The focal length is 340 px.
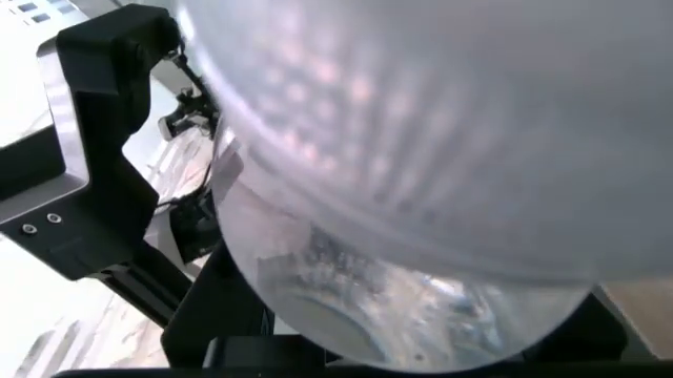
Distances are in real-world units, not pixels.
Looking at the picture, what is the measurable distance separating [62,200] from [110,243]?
0.06 meters

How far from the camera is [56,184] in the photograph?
0.824 feet

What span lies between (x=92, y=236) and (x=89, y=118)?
12.0 cm

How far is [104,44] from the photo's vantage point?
0.18m

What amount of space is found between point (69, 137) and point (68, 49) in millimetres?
68

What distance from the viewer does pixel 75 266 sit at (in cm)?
31.6

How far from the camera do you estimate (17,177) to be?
0.838ft

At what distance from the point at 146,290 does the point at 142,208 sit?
0.10 meters

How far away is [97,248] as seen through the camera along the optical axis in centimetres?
30.2

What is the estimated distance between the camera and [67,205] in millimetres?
268

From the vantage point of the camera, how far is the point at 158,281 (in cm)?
35.0

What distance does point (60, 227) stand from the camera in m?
0.28

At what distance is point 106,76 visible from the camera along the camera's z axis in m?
0.19

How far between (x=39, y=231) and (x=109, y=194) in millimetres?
74

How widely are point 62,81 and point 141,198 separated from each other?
0.14m

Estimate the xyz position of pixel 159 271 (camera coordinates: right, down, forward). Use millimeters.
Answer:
(-180, 86, 352)

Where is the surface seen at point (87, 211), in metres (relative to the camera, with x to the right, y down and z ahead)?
(-0.197, 0.019, 0.274)

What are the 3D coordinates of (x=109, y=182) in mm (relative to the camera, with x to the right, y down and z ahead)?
(-177, -4, 270)
